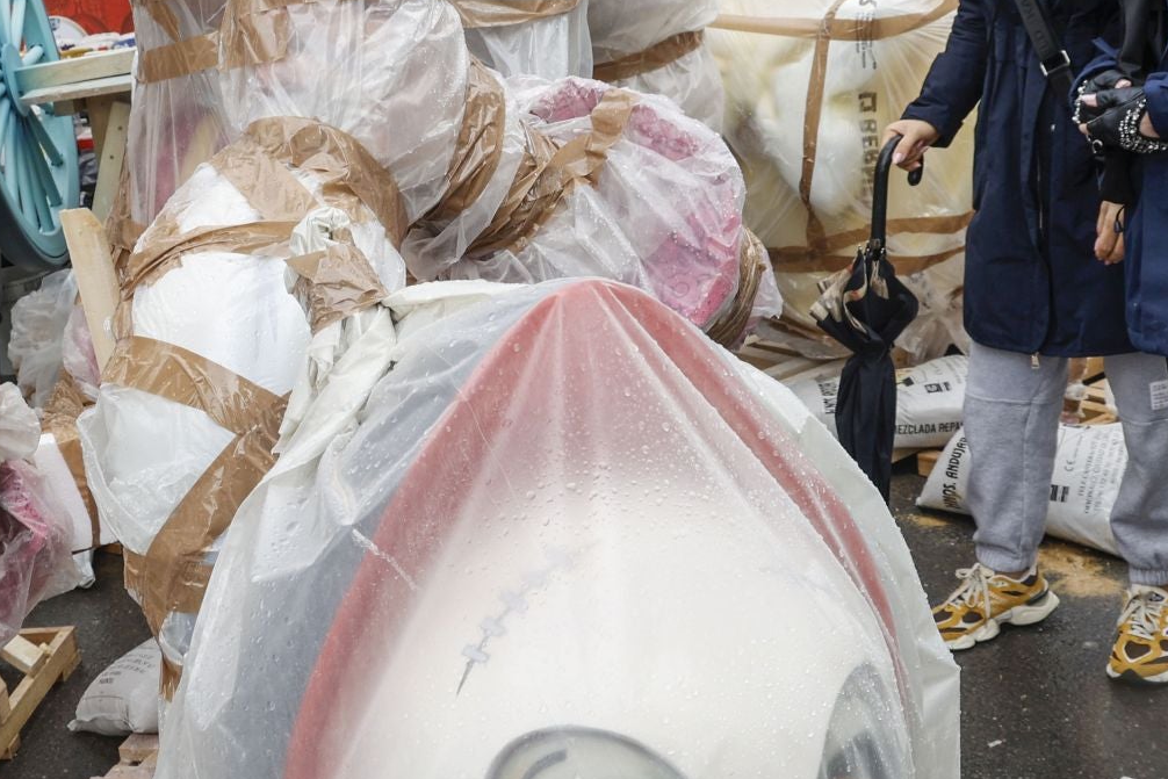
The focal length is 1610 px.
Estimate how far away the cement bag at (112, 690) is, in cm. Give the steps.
Opposite edges: (153, 637), (152, 733)
True size: about 17.8 cm
Size in the image = sqrt((153 - 152)^2 + (733 - 637)^2) = 96 px
Depth = focal length * true size / size in the image = 1610 * 17.8 / 96 = 298.5 cm
